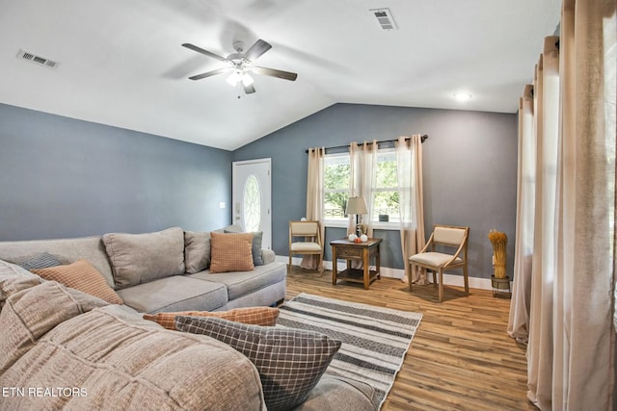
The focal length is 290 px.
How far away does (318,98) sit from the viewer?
185 inches

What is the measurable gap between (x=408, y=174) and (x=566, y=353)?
3.16m

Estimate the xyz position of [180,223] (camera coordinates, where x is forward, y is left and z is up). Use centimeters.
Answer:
(517, 231, -33)

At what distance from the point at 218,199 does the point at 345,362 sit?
14.8 ft

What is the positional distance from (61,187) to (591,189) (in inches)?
202

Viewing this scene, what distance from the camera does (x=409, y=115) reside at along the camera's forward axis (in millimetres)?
4391

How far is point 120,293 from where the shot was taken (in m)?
2.28

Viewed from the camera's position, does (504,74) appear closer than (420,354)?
No

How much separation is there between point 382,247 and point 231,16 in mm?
3659

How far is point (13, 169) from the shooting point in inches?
132

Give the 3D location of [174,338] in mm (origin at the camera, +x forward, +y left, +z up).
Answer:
(640, 301, -298)

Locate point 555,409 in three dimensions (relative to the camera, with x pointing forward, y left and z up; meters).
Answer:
(1.46, -1.26, -1.04)

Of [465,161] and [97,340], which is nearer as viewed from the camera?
[97,340]

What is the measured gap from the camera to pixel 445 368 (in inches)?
81.9

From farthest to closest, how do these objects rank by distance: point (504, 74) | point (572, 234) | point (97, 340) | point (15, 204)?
1. point (15, 204)
2. point (504, 74)
3. point (572, 234)
4. point (97, 340)

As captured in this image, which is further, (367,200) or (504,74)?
(367,200)

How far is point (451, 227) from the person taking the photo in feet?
12.8

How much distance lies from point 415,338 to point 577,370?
53.1 inches

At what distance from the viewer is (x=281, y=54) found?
324cm

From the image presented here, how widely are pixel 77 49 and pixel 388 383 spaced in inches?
156

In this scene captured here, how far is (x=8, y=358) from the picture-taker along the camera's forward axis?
2.44ft

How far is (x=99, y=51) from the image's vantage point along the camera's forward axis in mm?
2842

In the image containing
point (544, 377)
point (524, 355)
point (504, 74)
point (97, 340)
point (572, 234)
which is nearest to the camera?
point (97, 340)
